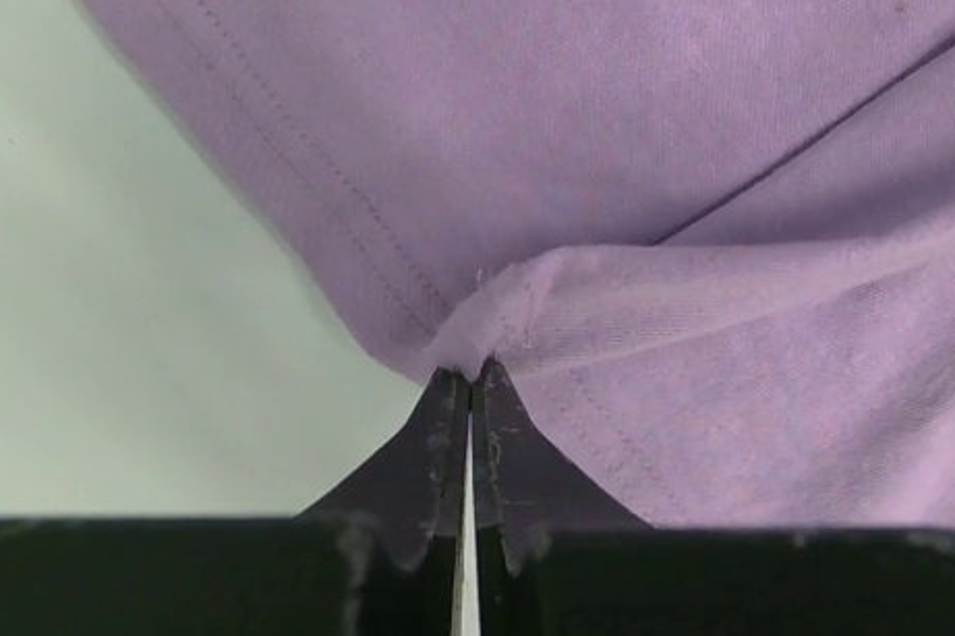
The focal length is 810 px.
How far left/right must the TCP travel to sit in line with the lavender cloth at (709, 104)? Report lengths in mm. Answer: Estimate: 42 millimeters to the right.
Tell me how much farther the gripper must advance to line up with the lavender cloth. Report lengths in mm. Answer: I'd say 32 millimeters.
